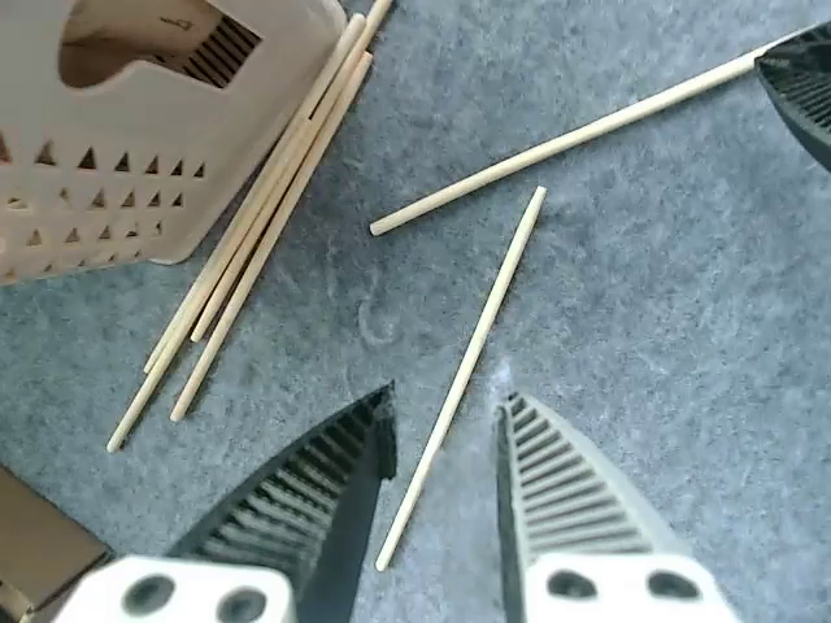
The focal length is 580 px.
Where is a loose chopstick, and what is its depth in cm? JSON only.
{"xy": [477, 342], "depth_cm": 25.2}
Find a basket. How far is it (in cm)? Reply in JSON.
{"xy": [117, 183], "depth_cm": 19.6}
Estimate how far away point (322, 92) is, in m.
0.247
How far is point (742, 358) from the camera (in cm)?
23.5
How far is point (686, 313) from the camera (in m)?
0.237
